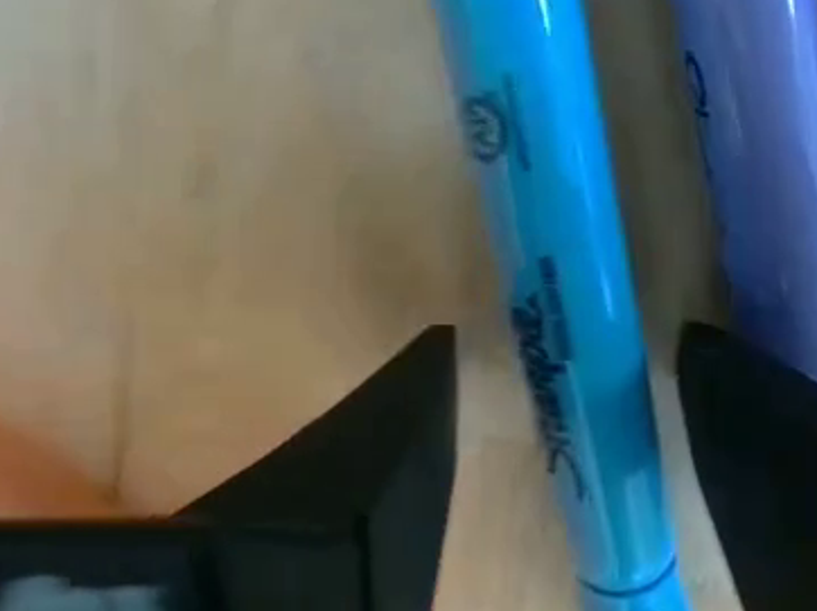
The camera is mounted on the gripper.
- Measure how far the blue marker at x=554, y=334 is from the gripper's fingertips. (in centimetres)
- 2.0 centimetres
